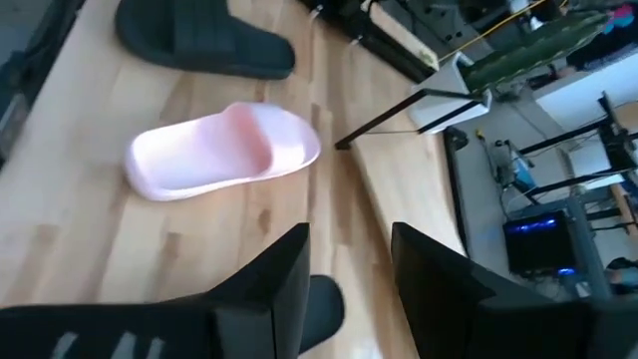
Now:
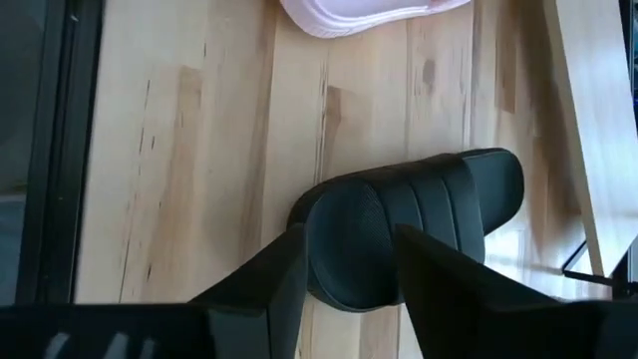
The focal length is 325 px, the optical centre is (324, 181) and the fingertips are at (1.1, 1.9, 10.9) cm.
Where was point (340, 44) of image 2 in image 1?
[183, 204]
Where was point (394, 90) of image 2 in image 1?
[229, 232]
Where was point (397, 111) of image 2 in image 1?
[231, 247]
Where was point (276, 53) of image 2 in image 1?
[125, 213]
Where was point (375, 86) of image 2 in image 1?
[211, 230]
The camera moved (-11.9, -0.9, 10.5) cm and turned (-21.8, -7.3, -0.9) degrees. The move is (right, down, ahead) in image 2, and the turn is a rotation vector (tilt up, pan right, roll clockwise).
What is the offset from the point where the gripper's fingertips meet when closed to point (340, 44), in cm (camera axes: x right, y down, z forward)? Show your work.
Match in image 1: (183, 204)
Lens distortion: small
Without the rotation = (183, 204) rotated by (21.8, 7.3, 0.9) degrees = (226, 77)
Disparity in x = 226 − 340 = -114 px
Pixels from centre = 226 − 324 = -98 px
Depth = (focal length × move right − pixels from centre × move ahead) ÷ disparity = (325 × (-11.9) − (-98) × 10.5) ÷ (-114) = (-3867.5 − (-1029)) ÷ (-114) = -2838.5 ÷ (-114) = 24.9 cm
Right of the camera = (x − centre x) × depth ÷ focal length = (340 − 324) × 24.9 ÷ 325 = 1.2 cm
Down from the camera = (y − centre y) × depth ÷ focal length = (44 − 181) × 24.9 ÷ 325 = -10.5 cm
From the fingertips = (right, down, depth) − fingertips = (1.2, -10.5, 24.9) − (1.1, 1.9, 10.9) = (0.1, -12.4, 14.0) cm
Between the fingers? no
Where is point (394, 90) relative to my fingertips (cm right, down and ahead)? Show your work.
Match in image 1: (229, 232)
Lens distortion: small
Without the rotation = (229, 232) rotated by (21.8, 7.3, 0.9) degrees = (272, 106)
Disparity in x = 272 − 394 = -122 px
Pixels from centre = 272 − 324 = -52 px
Depth = (focal length × move right − pixels from centre × move ahead) ÷ disparity = (325 × (-11.9) − (-52) × 10.5) ÷ (-122) = (-3867.5 − (-546)) ÷ (-122) = -3321.5 ÷ (-122) = 27.2 cm
Right of the camera = (x − centre x) × depth ÷ focal length = (394 − 324) × 27.2 ÷ 325 = 5.9 cm
Down from the camera = (y − centre y) × depth ÷ focal length = (90 − 181) × 27.2 ÷ 325 = -7.6 cm
From the fingertips = (right, down, depth) − fingertips = (5.9, -7.6, 27.2) − (1.1, 1.9, 10.9) = (4.8, -9.5, 16.3) cm
Between the fingers? no
